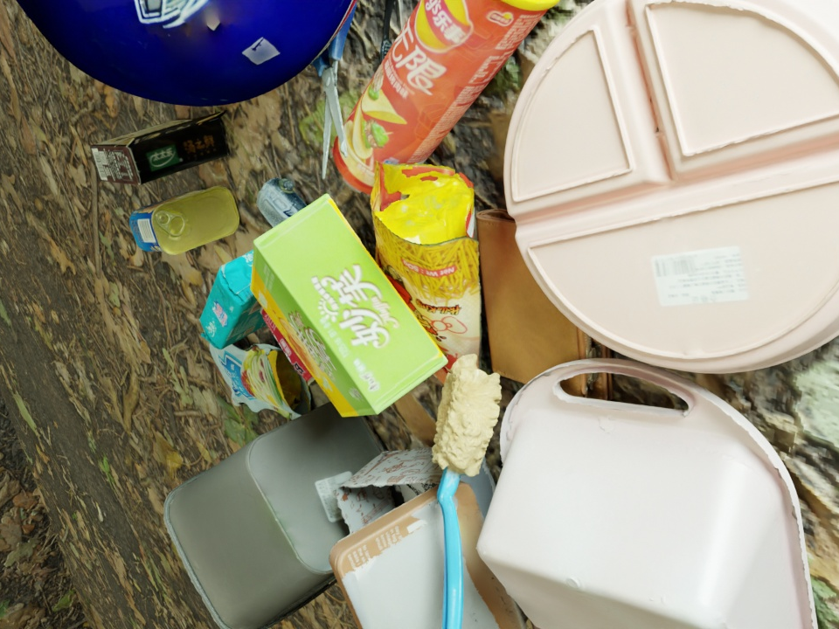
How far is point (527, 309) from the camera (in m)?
0.561
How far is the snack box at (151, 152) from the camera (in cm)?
86.5
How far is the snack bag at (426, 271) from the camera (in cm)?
63.5
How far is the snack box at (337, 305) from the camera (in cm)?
67.8
